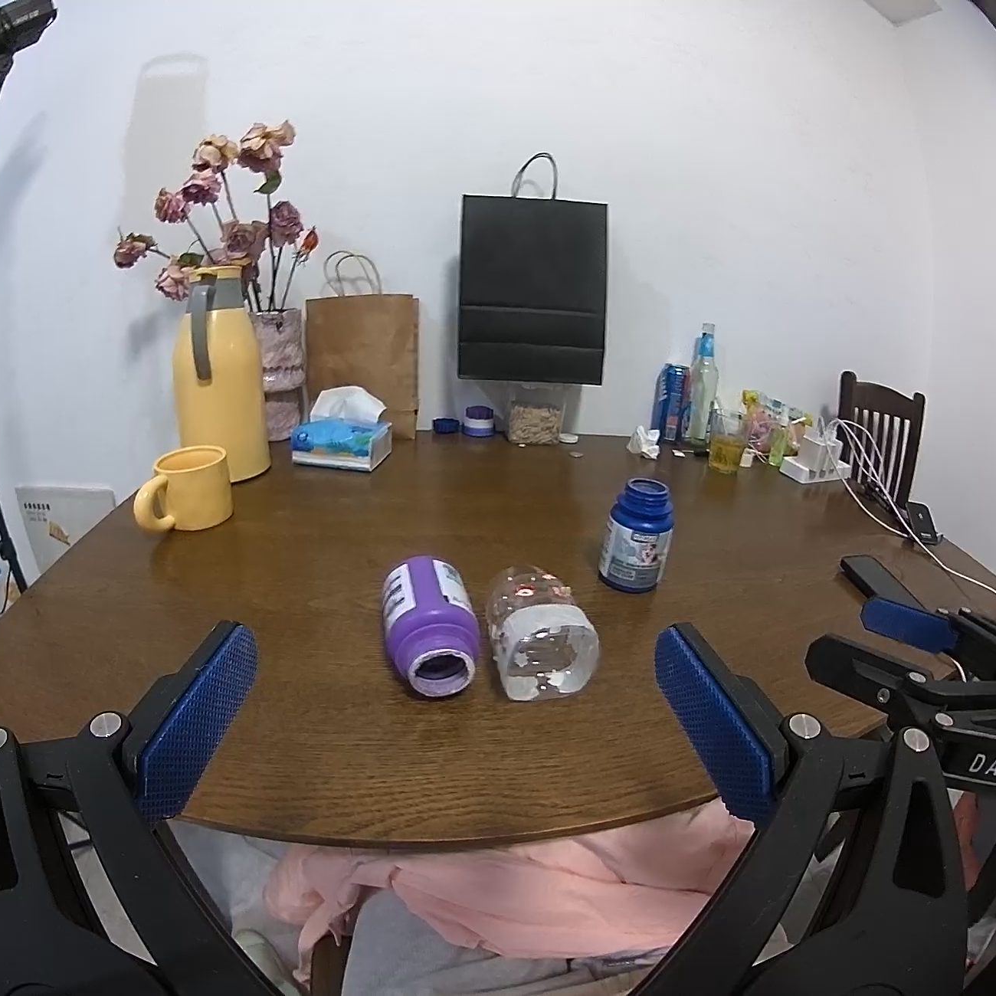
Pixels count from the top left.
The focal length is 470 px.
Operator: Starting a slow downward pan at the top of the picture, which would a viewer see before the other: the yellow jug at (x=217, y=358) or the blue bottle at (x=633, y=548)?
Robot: the yellow jug
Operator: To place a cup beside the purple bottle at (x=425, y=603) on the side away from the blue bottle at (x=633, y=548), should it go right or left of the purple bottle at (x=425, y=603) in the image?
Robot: left
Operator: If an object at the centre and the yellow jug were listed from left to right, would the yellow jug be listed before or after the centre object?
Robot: before
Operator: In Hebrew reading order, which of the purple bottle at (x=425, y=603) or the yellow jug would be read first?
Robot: the purple bottle
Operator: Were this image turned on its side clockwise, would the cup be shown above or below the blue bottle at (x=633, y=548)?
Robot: above
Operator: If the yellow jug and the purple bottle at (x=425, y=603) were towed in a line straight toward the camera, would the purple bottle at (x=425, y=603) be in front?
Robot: yes
